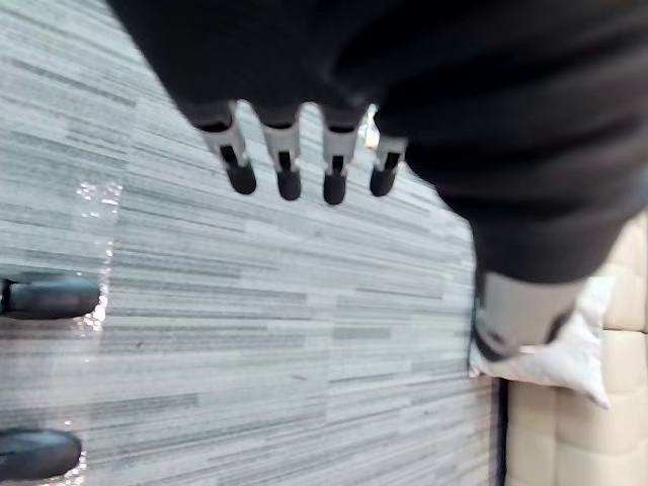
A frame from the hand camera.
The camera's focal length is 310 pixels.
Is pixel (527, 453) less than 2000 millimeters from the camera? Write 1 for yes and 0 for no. 1
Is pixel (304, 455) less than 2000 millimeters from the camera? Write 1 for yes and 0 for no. 1
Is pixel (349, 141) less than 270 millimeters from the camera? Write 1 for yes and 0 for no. 1
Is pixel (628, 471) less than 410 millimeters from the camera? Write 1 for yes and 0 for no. 0
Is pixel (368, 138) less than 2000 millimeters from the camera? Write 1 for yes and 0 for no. 1
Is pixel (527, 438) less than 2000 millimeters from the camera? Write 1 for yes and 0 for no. 1
